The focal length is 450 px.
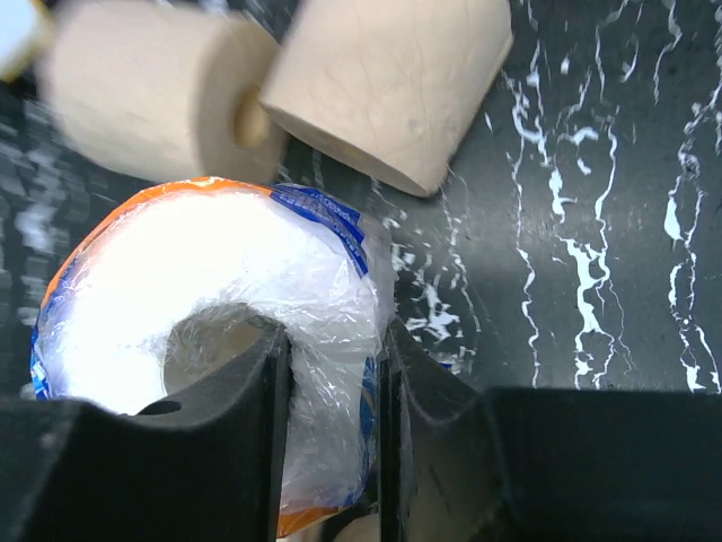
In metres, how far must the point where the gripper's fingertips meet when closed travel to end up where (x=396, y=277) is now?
0.171

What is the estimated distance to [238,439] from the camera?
0.253ft

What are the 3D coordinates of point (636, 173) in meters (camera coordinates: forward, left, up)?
(0.283, -0.177, 0.066)

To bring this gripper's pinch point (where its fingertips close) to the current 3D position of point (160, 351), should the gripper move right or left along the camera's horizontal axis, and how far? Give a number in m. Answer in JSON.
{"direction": "left", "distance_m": 0.045}

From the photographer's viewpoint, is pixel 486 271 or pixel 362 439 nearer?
pixel 362 439

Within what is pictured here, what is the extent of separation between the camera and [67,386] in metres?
0.116

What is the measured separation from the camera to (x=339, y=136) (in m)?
0.221

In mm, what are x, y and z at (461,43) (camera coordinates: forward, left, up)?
(223, -51, 117)

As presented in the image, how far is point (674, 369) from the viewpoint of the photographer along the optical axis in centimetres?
28.2

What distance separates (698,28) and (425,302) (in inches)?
9.50

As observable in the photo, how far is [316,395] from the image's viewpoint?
0.418ft

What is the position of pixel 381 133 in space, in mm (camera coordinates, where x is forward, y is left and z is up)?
(221, -10, 70)

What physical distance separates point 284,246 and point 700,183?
0.281 m

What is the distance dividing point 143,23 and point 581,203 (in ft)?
0.935

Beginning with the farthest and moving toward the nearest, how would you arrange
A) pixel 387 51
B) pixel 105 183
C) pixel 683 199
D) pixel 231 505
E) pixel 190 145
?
pixel 105 183 → pixel 683 199 → pixel 190 145 → pixel 387 51 → pixel 231 505

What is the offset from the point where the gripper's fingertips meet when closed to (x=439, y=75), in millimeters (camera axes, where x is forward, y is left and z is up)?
(72, -47, 117)

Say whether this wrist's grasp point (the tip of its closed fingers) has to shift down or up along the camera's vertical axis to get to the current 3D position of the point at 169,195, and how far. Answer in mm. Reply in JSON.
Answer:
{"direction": "up", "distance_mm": 40}

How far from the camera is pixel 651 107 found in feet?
0.919

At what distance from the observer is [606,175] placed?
0.942 ft

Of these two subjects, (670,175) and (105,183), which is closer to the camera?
(670,175)

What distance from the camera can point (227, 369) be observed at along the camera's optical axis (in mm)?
95

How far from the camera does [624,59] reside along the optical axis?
28.3 cm

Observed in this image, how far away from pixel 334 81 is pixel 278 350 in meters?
0.154

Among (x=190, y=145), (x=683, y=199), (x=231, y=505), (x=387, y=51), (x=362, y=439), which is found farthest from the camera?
(x=683, y=199)

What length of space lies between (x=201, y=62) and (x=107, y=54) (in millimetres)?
59

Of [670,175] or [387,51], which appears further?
[670,175]

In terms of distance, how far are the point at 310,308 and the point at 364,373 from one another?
0.94 inches
